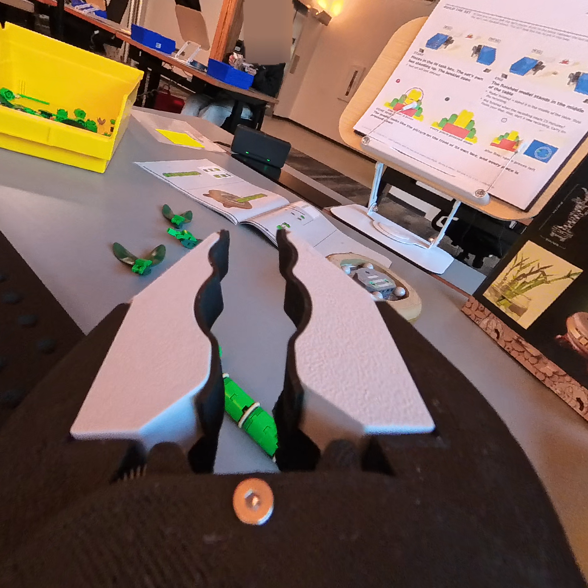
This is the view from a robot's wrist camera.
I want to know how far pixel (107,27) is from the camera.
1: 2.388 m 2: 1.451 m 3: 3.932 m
1
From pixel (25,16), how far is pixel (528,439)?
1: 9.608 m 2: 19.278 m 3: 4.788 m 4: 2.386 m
3
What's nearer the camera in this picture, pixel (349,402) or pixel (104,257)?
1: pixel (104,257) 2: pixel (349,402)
2
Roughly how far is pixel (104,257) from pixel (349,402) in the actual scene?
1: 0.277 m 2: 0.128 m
1
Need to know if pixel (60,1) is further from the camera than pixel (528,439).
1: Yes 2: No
1
